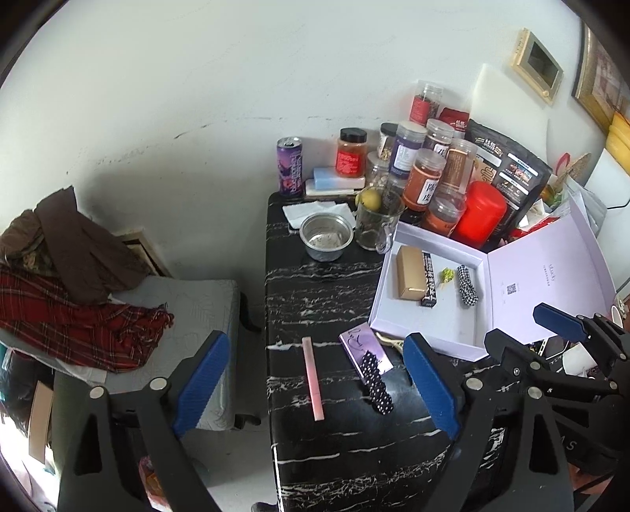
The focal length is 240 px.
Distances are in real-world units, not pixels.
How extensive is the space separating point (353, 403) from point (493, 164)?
59.0cm

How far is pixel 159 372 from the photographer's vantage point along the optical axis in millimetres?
561

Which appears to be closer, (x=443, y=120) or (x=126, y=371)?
(x=443, y=120)

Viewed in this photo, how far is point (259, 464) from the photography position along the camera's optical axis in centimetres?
77.7

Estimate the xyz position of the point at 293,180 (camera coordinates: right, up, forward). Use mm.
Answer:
(-49, 198, 533)

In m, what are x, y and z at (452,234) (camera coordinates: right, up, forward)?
(0.326, 0.075, 0.501)

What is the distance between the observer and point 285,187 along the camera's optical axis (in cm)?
54.8

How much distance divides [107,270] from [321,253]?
629 millimetres

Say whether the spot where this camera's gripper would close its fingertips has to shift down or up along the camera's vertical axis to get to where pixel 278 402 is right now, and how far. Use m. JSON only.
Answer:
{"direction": "down", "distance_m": 0.169}

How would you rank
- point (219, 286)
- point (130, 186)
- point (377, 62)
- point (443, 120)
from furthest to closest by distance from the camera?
point (219, 286)
point (130, 186)
point (443, 120)
point (377, 62)

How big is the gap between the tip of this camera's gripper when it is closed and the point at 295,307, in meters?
0.29

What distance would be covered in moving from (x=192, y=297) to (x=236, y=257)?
204mm

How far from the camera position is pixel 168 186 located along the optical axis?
1.775ft

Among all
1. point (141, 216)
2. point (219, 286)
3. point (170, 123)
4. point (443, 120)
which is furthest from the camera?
point (219, 286)

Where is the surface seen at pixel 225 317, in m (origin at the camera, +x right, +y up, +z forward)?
(-0.272, -0.156, 0.695)

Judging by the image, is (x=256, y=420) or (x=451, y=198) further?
(x=256, y=420)

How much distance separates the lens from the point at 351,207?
54.6 cm

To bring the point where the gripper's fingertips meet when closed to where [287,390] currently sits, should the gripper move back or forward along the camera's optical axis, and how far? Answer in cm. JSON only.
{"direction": "forward", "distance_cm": 20.0}

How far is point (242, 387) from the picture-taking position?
0.97 meters

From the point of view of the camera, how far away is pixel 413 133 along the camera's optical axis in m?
0.38

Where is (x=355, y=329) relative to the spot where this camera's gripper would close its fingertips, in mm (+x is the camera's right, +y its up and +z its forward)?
(67, -66, 244)

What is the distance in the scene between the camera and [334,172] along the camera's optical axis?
543mm

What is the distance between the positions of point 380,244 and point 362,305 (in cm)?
11.9

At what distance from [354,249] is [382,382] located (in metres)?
0.27

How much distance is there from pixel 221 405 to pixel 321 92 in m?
0.80

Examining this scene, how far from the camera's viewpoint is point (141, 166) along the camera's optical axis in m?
0.47

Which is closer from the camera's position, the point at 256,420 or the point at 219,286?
the point at 219,286
